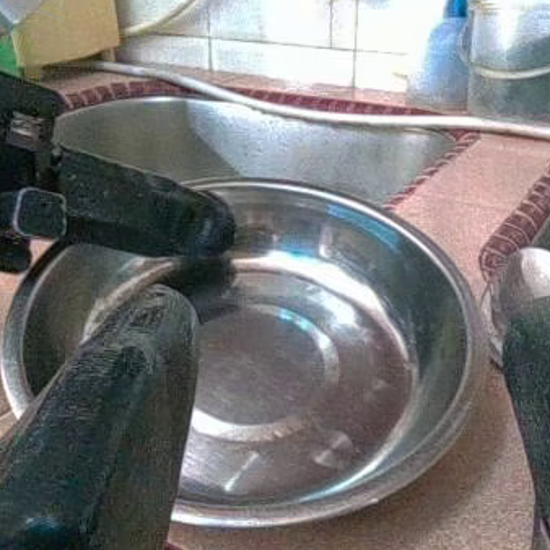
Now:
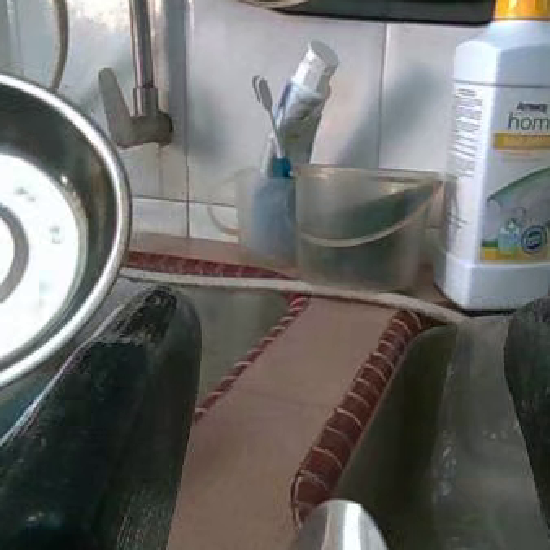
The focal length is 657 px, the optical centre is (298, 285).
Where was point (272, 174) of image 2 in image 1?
[447, 14]
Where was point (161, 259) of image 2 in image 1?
[331, 103]
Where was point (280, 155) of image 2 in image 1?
out of view
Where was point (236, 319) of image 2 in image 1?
[403, 158]
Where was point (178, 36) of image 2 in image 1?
out of view
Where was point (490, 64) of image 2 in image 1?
out of view
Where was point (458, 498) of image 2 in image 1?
out of view
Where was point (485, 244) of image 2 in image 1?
out of view
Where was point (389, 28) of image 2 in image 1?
out of view
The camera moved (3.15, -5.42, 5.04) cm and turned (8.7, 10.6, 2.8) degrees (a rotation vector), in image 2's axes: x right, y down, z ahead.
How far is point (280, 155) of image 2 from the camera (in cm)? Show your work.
In image 1: out of view, so can't triangulate
Depth by eye: about 53.4 cm
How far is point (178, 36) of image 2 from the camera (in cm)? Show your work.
In image 1: out of view, so can't triangulate
Depth by eye: about 60.8 cm
